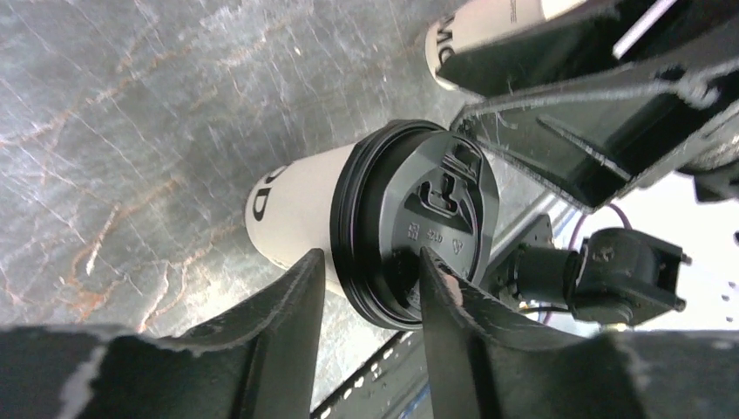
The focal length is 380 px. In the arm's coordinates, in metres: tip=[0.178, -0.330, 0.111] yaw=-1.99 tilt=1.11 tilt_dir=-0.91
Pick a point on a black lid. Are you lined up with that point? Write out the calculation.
Black lid: at (416, 188)
Going straight down, the gripper lands at: (370, 257)
Error right in the picture ~ 0.007 m
Error up in the picture ~ 0.026 m
Picture right, in the arm's axes = (cos(yaw), sin(yaw)) = (cos(-1.99), sin(-1.99)) = (-0.407, -0.913)
Picture up, in the arm's axes = (-sin(yaw), cos(yaw)) = (0.913, -0.407)
Move = error right * picture right + error up * picture up = 0.007 * (-0.407, -0.913) + 0.026 * (0.913, -0.407) = (0.021, -0.017) m
Goal = tip + move = (0.178, -0.330) + (0.021, -0.017) = (0.199, -0.347) m
Distance to move = sqrt(0.021**2 + (-0.017)**2) = 0.027 m
Lined up (within 0.02 m)? 0.027 >= 0.02, so no
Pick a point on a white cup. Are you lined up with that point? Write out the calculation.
White cup: at (488, 19)
Going straight down, the gripper lands at: (370, 257)
Error right in the picture ~ 0.150 m
Error up in the picture ~ 0.164 m
Picture right, in the arm's axes = (cos(yaw), sin(yaw)) = (cos(-1.99), sin(-1.99)) = (-0.407, -0.913)
Picture up, in the arm's axes = (-sin(yaw), cos(yaw)) = (0.913, -0.407)
Move = error right * picture right + error up * picture up = 0.150 * (-0.407, -0.913) + 0.164 * (0.913, -0.407) = (0.089, -0.204) m
Goal = tip + move = (0.178, -0.330) + (0.089, -0.204) = (0.267, -0.534) m
Distance to move = sqrt(0.089**2 + (-0.204)**2) = 0.223 m
Lined up (within 0.02 m)? 0.223 >= 0.02, so no
